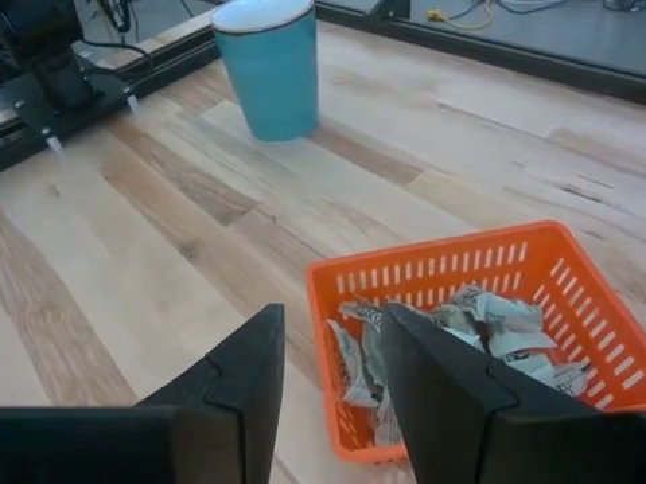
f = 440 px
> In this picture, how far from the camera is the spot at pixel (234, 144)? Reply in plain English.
The spot at pixel (234, 144) sits 18.2 inches from the camera.
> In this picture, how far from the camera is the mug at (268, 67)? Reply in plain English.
The mug at (268, 67) sits 15.5 inches from the camera.
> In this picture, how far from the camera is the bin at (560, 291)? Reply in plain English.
The bin at (560, 291) sits 10.5 inches from the camera.
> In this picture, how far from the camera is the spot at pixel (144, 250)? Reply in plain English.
The spot at pixel (144, 250) sits 14.4 inches from the camera.
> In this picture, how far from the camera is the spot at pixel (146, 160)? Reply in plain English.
The spot at pixel (146, 160) sits 18.1 inches from the camera.
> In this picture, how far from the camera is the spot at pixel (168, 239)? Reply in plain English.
The spot at pixel (168, 239) sits 14.7 inches from the camera.
